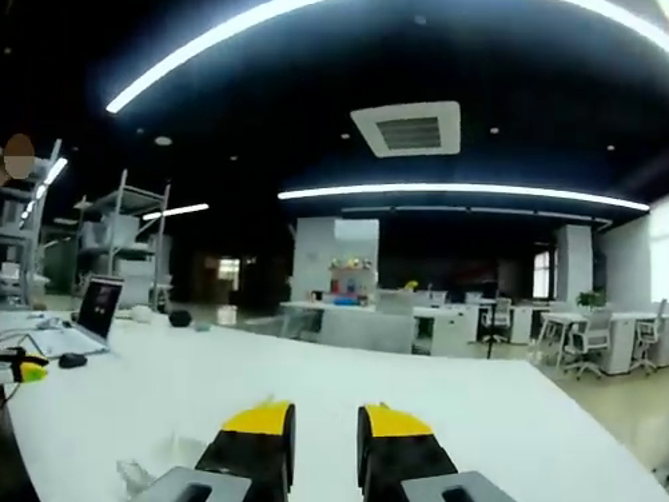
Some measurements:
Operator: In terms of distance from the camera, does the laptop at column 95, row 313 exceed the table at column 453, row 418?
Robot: Yep
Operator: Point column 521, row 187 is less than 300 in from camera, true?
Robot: Yep
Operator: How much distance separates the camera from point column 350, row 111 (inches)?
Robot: Approximately 96.6 in.
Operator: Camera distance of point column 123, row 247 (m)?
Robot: Somewhere near 2.161 m.
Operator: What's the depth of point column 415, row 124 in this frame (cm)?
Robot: 232.3 cm or so.
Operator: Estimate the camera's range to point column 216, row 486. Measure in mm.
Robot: Maybe 40 mm.
